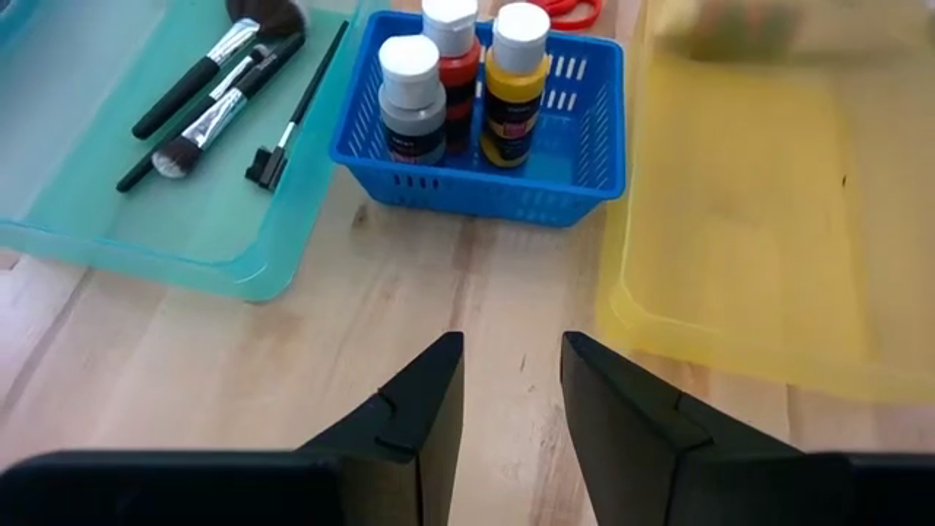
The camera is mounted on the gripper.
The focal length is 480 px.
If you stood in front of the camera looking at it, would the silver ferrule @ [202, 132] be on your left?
no
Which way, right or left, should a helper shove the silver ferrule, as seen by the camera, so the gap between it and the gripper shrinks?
right
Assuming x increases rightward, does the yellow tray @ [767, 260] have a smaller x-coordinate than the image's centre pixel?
no
